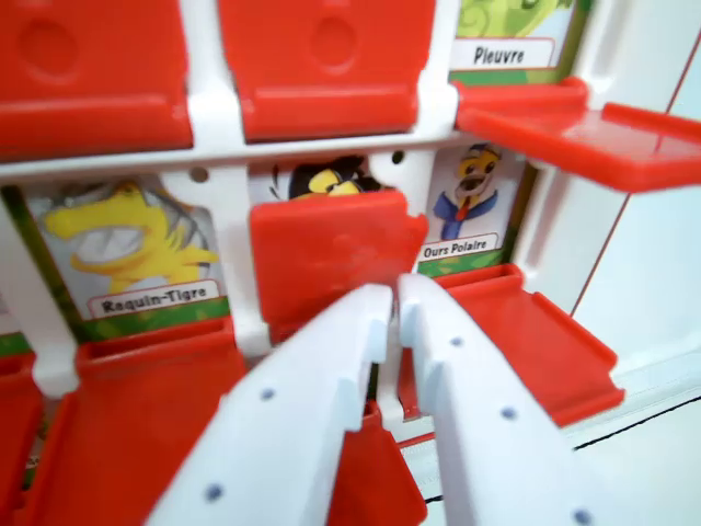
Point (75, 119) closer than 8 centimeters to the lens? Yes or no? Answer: yes
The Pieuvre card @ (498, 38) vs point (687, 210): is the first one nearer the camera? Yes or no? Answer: yes
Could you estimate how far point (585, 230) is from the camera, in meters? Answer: Estimated at 0.084 meters.
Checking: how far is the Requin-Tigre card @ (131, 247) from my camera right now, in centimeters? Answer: 6.4 centimeters or so.
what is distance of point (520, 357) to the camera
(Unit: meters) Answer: Maybe 0.068 meters.
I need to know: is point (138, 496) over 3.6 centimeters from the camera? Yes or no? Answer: yes
